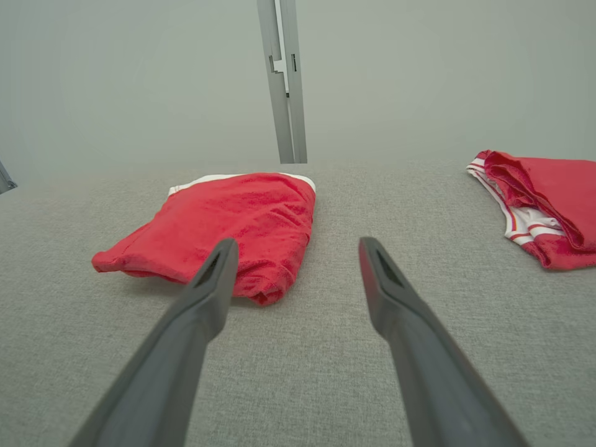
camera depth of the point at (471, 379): 6.1 cm.
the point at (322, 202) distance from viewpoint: 35.9 cm.
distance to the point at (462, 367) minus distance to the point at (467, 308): -16.1 cm.
